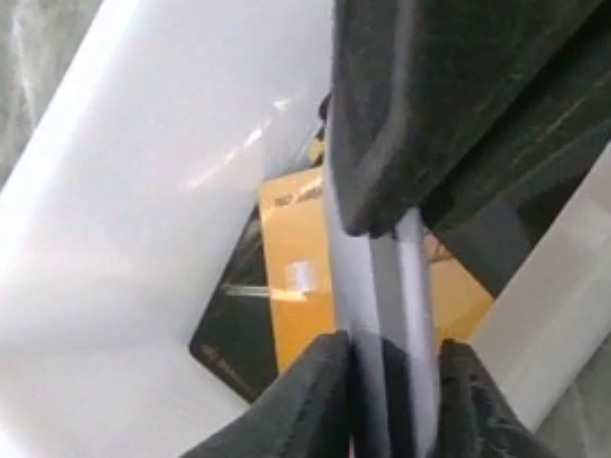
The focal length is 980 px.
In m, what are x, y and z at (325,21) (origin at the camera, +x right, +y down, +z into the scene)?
(0.006, -0.052, 0.249)

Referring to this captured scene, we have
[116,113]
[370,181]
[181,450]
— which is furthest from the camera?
[181,450]

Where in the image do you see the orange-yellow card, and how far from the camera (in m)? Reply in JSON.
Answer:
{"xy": [287, 260], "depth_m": 0.260}

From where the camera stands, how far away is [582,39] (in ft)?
0.288

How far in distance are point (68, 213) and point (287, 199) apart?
0.059 m

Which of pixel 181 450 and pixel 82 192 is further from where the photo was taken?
pixel 181 450

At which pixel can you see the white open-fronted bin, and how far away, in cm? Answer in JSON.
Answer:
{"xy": [140, 147], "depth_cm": 23.1}

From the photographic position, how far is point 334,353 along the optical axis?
13.3 centimetres

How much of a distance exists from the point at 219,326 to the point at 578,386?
0.103 meters

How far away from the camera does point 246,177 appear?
0.264 m

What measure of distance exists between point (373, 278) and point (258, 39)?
4.97 inches

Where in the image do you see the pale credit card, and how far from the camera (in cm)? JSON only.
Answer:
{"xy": [388, 316], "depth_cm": 12.1}

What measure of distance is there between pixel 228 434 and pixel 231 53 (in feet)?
0.469

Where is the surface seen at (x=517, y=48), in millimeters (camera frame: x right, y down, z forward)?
(18, -15, 82)

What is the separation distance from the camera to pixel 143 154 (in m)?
0.233

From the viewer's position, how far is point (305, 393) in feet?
0.378

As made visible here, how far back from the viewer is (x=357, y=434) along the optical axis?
0.102m

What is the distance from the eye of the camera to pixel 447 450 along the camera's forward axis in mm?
96

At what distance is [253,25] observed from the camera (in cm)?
23.2

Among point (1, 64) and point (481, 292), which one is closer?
point (481, 292)
